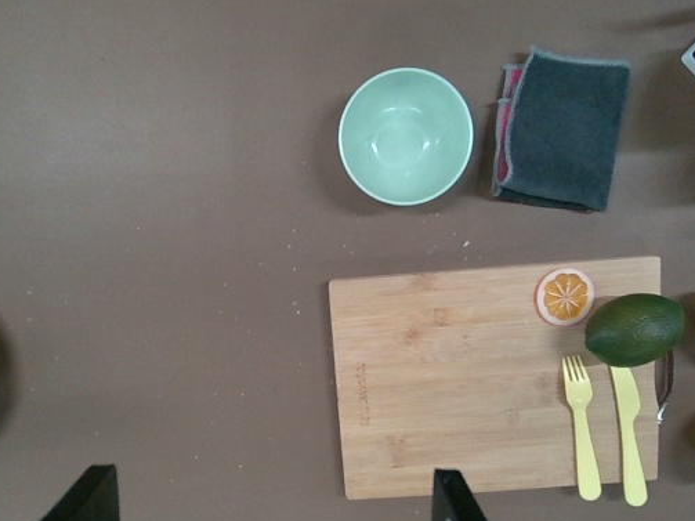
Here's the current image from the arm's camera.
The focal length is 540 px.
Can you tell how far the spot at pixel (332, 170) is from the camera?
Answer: 54.2 cm
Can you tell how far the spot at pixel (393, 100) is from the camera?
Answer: 51.0 cm
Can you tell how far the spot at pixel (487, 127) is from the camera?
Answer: 54.1 cm
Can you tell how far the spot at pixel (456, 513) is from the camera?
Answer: 12.1 cm
